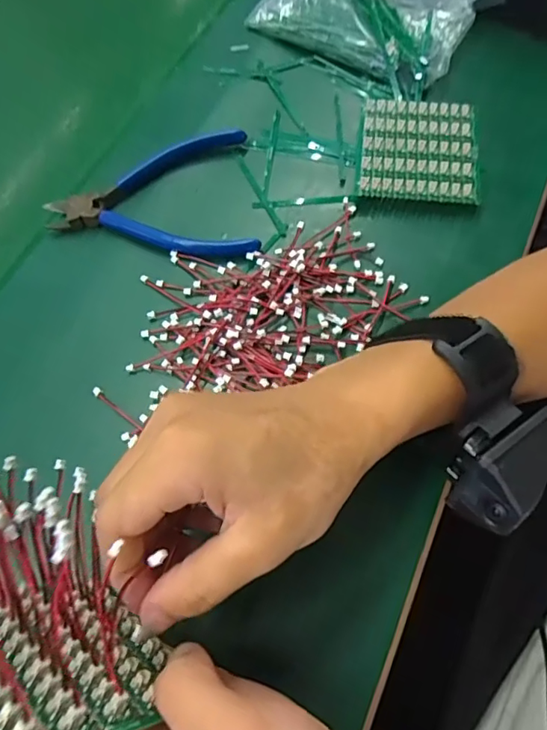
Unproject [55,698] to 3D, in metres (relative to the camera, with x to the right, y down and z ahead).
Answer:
(-0.069, 0.106, 0.168)

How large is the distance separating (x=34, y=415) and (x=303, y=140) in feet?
0.897

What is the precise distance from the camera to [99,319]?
36.7cm

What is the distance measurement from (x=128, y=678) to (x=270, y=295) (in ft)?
0.694

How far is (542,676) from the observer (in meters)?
0.329

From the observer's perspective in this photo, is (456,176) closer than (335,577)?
No

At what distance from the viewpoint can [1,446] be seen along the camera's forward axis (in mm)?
345

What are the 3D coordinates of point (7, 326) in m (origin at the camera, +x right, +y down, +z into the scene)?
(-0.185, -0.027, 0.367)

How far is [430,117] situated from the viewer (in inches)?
14.78

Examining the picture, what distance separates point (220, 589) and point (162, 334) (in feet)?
0.558

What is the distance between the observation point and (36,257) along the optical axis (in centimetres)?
36.8

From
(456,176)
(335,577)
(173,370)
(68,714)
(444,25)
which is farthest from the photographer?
(444,25)

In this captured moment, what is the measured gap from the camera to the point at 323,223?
35.9 cm

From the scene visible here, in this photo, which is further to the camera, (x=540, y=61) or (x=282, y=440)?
(x=540, y=61)

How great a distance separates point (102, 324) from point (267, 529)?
227mm

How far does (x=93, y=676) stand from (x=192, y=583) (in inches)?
1.78

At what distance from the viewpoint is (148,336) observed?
32.2 centimetres

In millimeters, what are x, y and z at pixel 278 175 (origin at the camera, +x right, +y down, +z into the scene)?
(3, -136, 380)

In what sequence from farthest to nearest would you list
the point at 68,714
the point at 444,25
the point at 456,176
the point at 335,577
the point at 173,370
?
the point at 444,25 > the point at 456,176 > the point at 173,370 > the point at 335,577 > the point at 68,714

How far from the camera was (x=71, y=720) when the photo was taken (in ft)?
0.535

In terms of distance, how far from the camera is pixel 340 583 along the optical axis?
0.272 metres

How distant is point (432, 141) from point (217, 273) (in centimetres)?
17.7

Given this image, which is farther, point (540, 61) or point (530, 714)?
point (540, 61)
